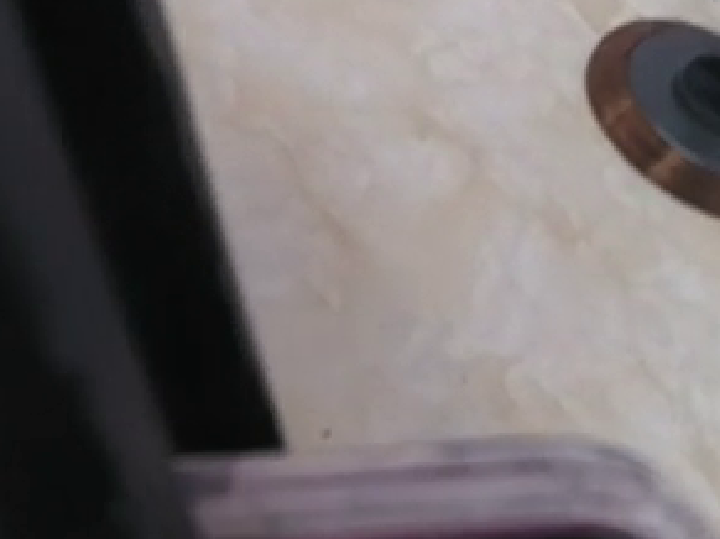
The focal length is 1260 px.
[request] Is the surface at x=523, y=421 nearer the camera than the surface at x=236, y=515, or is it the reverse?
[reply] the surface at x=236, y=515
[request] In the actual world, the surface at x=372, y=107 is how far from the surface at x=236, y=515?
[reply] ~32.6 centimetres
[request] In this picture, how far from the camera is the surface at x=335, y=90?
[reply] ~39.8 centimetres
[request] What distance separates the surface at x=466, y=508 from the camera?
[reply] ~7.9 centimetres
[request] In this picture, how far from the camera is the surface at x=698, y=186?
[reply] ~41.2 centimetres
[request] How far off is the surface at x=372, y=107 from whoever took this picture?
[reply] ~39.8 centimetres
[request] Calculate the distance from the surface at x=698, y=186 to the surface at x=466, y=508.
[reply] ~35.1 centimetres
